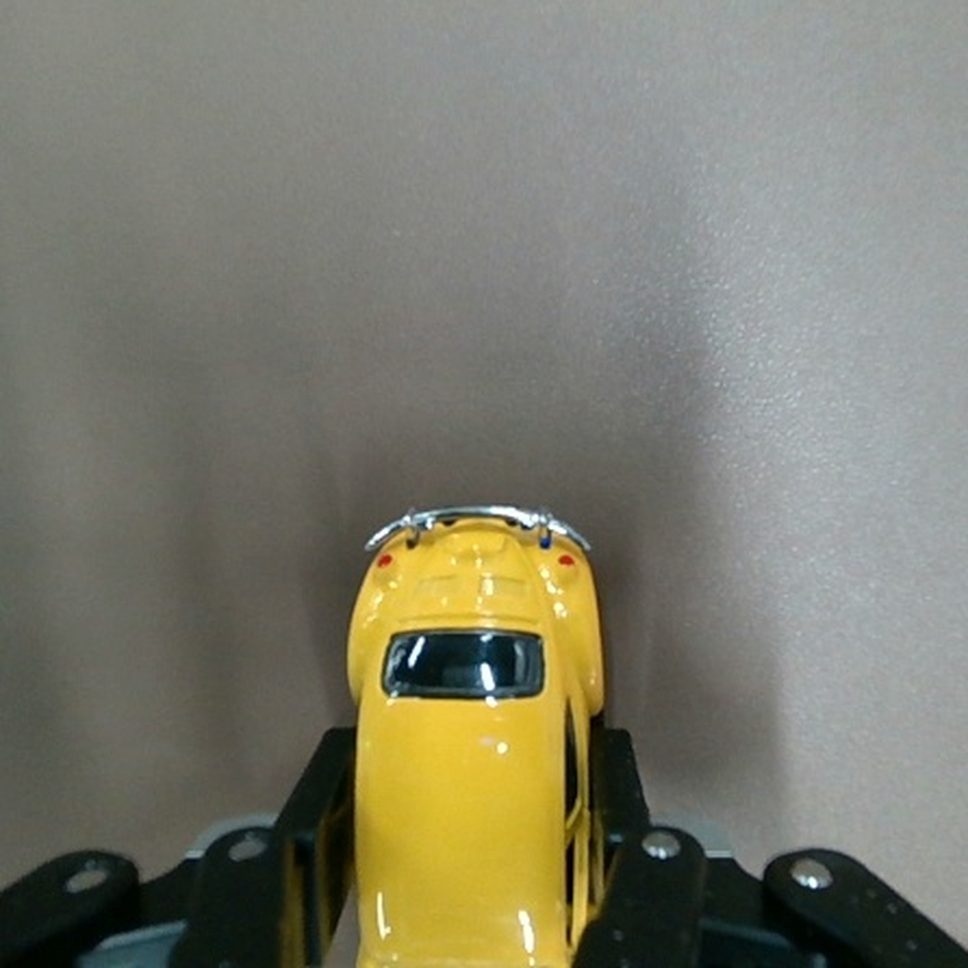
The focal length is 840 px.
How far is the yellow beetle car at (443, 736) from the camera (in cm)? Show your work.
Actual size ≈ 3.8 cm
Edge pixels: (359, 736), (587, 736)
Apparent size = 587 - 359 = 228 px
Depth = focal length × actual size / apparent size = 840 × 3.8 / 228 = 14.0 cm
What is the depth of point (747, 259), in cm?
15.5
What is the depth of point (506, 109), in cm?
15.6
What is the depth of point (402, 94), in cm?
15.8
